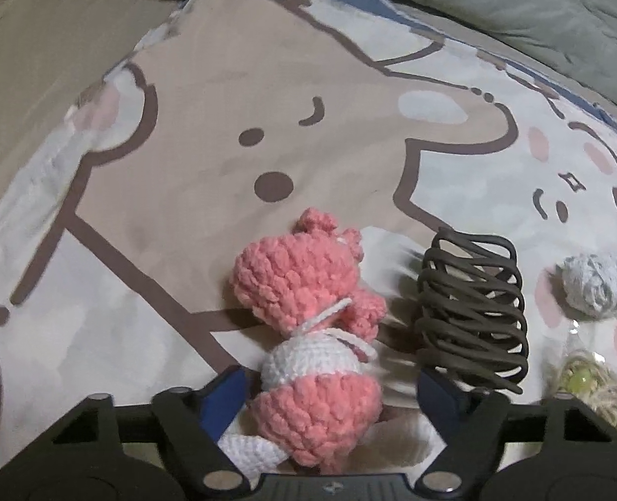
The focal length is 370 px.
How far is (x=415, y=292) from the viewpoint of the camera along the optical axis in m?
0.213

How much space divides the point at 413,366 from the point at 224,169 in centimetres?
16.8

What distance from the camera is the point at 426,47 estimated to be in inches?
13.57

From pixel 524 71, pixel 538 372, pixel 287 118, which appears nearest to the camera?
pixel 538 372

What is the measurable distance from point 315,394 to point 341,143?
0.614 feet

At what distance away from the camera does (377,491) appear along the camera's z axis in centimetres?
5.4

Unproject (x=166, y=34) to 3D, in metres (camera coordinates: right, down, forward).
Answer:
(-0.131, -0.200, 0.280)

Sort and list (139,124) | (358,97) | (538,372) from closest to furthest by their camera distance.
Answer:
1. (538,372)
2. (139,124)
3. (358,97)

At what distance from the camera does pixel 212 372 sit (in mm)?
171

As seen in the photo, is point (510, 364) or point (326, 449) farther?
point (510, 364)

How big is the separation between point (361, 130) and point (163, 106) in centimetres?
15.1

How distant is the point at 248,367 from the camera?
17.5cm

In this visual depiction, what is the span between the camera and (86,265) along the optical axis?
0.186 metres

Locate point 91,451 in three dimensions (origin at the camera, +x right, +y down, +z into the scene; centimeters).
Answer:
(-4.7, 4.1, 6.1)

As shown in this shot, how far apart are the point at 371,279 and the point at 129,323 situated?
0.137 meters

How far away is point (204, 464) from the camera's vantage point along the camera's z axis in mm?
63

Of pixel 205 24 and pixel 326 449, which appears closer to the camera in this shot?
pixel 326 449

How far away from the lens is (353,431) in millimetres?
136

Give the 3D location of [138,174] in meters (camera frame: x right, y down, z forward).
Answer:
(-0.111, -0.051, 0.221)

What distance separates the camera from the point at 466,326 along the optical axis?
164 millimetres

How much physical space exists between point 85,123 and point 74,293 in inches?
4.72

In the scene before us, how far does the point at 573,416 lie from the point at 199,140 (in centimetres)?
25.6
